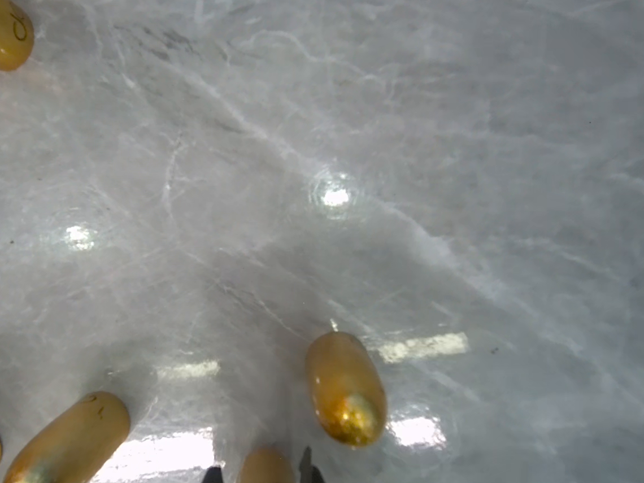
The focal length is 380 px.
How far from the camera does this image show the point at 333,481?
117 millimetres

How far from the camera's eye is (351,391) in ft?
0.284

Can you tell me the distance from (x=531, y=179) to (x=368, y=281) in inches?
2.13

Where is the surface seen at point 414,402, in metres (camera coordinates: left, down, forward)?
(-0.027, 0.046, 0.119)

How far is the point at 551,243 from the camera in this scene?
12.3 cm

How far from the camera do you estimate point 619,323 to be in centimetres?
12.3

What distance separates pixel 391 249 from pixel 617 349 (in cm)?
7.0

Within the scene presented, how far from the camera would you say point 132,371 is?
0.114 metres

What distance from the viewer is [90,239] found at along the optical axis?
11.4 centimetres

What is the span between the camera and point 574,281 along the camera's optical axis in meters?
0.123

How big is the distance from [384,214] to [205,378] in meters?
0.074

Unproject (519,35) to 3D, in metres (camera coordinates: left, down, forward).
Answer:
(-0.055, -0.054, 0.123)

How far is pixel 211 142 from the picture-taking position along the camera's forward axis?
0.384 ft
